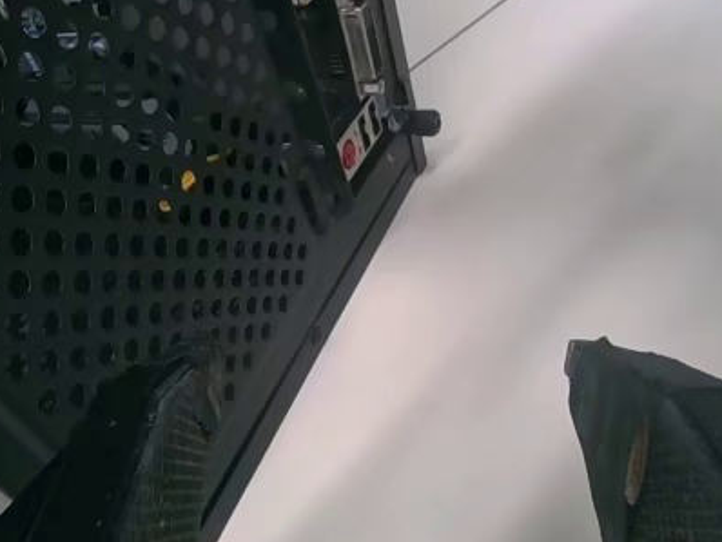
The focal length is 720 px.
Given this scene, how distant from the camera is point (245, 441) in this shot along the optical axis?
0.187 m

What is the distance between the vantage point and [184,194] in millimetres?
157

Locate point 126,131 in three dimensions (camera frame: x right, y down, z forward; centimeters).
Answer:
(-4.6, -2.7, 13.9)

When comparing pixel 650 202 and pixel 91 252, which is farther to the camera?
pixel 650 202

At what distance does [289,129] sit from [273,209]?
2.3 centimetres

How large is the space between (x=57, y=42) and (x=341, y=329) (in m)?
0.134

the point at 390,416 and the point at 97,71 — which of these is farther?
the point at 390,416

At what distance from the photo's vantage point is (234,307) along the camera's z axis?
0.591 ft

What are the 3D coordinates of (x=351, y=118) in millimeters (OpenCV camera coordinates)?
(-3, -47, 224)

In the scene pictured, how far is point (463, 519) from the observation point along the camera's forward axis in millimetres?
176

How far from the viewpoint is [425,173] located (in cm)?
28.1

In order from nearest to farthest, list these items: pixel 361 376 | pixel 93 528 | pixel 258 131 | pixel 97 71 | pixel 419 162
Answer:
pixel 93 528, pixel 97 71, pixel 258 131, pixel 361 376, pixel 419 162

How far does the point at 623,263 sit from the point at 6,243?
176mm

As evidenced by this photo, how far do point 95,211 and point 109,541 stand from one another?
8.5 centimetres

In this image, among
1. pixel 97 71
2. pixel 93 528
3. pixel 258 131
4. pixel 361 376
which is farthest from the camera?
pixel 361 376

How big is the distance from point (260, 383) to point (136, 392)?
105 mm

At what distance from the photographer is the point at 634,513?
3.23 inches

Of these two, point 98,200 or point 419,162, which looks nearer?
point 98,200

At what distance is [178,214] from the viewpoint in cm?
15.6

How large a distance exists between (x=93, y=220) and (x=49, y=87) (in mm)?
25

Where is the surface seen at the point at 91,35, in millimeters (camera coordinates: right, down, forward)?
(-48, -42, 128)

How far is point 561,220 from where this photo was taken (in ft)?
0.805

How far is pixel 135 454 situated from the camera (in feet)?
0.232
